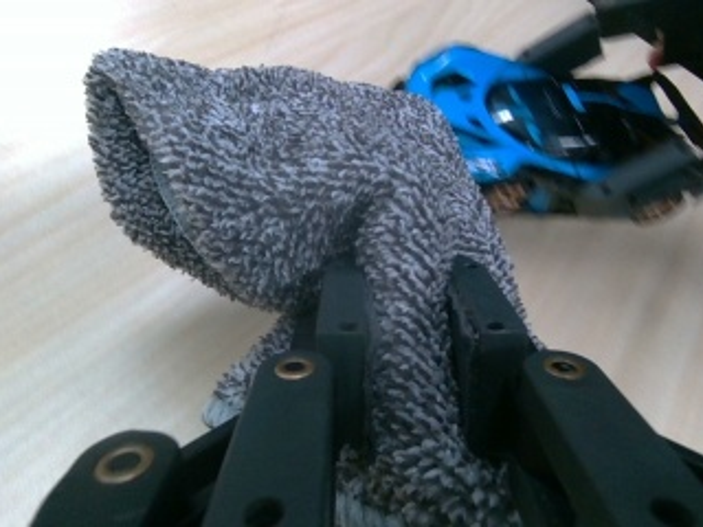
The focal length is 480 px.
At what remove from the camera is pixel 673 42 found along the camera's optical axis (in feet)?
0.65

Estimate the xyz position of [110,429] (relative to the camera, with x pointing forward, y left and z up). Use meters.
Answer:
(0.160, 0.081, -0.056)

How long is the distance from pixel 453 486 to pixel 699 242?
0.31m

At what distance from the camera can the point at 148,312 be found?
18.4 cm

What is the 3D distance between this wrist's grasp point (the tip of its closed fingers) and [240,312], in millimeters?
98

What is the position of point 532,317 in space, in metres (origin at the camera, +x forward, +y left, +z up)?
(0.232, -0.089, -0.026)

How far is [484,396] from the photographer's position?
0.244ft

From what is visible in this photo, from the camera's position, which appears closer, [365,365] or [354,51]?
[365,365]

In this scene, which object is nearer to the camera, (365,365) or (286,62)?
(365,365)

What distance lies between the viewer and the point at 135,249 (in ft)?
0.64

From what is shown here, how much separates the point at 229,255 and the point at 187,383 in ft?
0.32

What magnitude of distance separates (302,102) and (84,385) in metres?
0.13

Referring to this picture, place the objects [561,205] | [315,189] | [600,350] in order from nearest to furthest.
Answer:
[315,189], [561,205], [600,350]

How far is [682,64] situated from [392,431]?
0.22 m

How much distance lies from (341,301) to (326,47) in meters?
0.26

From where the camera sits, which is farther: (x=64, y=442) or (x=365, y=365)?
(x=64, y=442)

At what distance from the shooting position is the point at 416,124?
0.12m

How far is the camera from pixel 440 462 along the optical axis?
0.245 ft

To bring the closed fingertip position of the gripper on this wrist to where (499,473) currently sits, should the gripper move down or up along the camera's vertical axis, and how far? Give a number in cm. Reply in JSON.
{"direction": "down", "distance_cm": 2.6}

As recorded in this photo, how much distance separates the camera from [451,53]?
0.18 meters

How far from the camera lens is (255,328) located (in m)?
0.19

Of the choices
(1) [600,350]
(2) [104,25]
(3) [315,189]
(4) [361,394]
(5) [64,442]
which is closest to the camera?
(4) [361,394]

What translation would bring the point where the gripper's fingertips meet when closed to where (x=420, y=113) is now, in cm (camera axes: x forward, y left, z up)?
(0.8, -0.7, 4.6)

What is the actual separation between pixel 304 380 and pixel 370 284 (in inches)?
1.12

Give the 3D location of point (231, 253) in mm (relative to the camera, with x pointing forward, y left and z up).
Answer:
(95, 24, 2)

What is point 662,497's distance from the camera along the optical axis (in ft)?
0.15

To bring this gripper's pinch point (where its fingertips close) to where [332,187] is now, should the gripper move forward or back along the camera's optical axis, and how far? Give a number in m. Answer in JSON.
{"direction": "back", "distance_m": 0.018}
